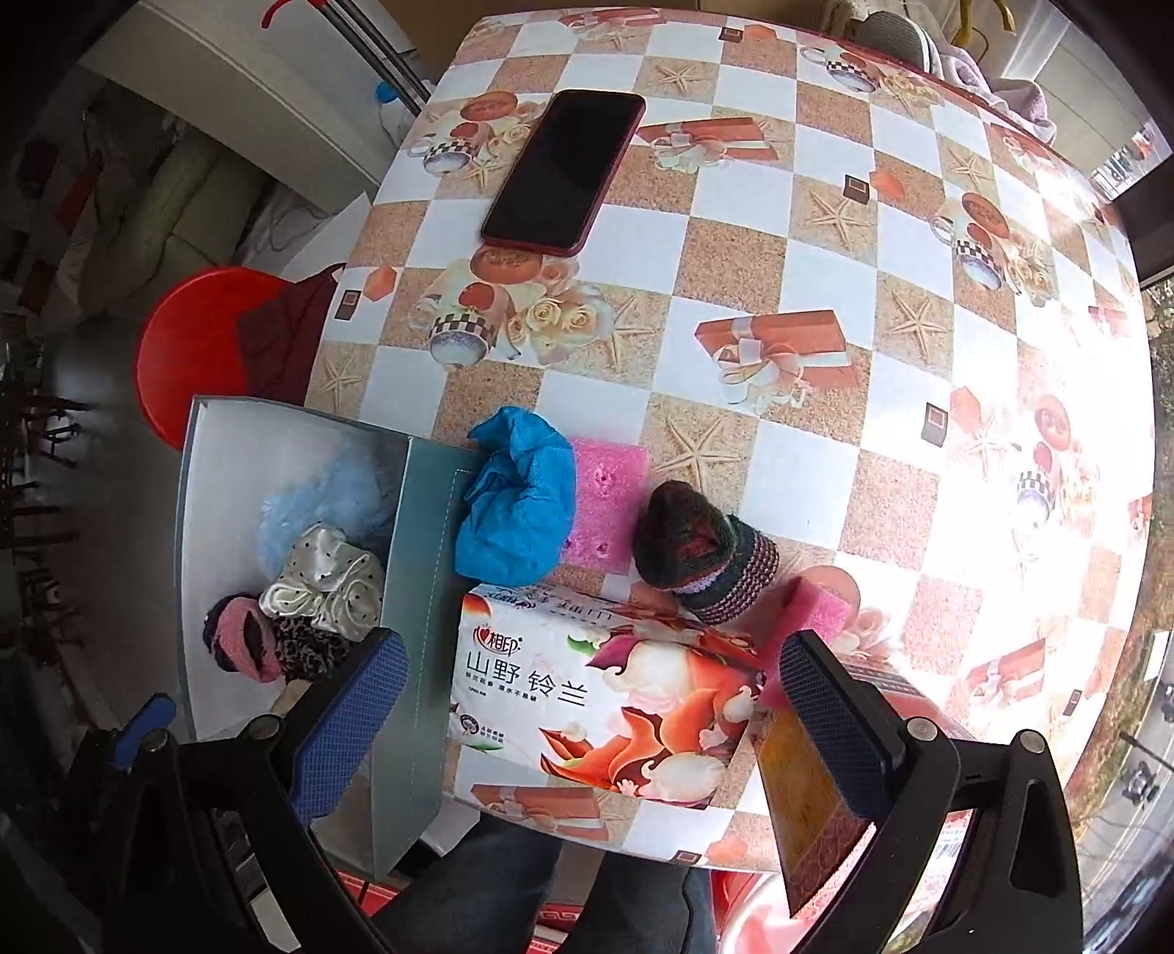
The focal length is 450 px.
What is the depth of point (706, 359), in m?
0.255
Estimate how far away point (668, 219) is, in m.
0.255
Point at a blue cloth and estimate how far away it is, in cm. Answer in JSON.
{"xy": [511, 538], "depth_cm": 21.3}
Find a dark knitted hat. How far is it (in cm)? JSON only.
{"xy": [682, 541], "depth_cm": 19.9}
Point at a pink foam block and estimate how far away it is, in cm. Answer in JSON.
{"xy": [609, 472], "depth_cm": 24.3}
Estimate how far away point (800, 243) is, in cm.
24.0
